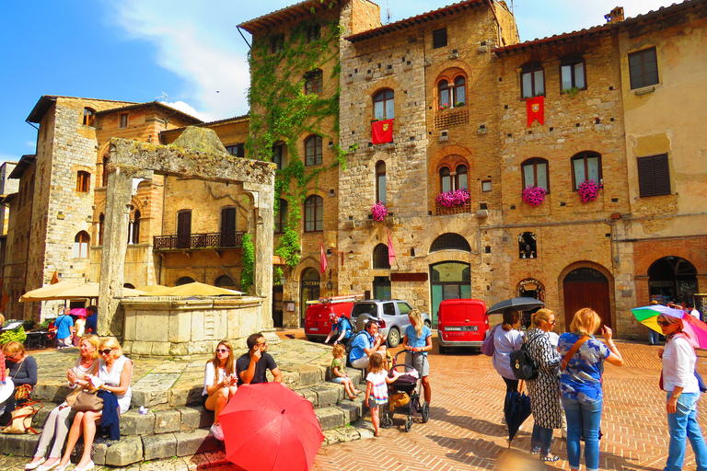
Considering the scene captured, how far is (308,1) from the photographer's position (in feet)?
75.8

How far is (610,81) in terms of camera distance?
17.2 meters

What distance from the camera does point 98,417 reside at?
17.1 ft

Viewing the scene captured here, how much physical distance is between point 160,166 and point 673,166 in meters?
16.6

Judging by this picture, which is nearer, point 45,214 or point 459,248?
point 459,248

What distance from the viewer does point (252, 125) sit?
81.4 feet

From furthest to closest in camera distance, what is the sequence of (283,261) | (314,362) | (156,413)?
(283,261) → (314,362) → (156,413)

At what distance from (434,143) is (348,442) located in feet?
52.5

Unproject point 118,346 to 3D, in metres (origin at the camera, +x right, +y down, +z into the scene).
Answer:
(-2.86, 1.35, 5.47)

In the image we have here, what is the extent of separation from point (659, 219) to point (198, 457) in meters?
16.8

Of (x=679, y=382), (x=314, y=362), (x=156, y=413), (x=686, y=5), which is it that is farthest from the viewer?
(x=686, y=5)

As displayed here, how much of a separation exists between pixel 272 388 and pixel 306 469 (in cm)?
90

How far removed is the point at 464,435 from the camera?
6465 mm

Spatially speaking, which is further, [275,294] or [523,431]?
[275,294]

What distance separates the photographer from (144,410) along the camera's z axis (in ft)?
18.9

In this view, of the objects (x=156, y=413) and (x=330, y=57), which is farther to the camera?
(x=330, y=57)

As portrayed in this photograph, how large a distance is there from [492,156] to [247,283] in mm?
13335

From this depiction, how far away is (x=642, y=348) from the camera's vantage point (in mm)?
14391

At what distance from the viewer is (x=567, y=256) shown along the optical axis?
56.4 feet

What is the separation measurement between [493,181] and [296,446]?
645 inches

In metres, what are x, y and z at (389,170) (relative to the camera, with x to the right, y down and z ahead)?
(1.69, -3.02, 20.92)

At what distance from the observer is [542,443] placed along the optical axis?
5344 mm

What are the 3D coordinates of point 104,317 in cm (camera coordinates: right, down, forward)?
(-503, 167, 910)
